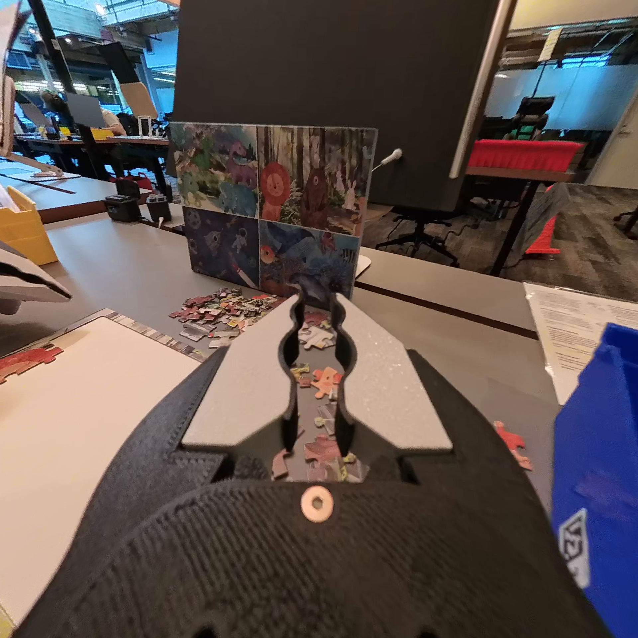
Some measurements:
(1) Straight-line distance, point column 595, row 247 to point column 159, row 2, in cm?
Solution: About 796.3 centimeters, straight-line.
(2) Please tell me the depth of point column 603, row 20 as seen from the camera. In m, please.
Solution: 3.840 meters.
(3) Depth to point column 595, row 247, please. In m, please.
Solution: 2.606 meters from the camera.
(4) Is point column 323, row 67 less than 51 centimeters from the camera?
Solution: Yes.
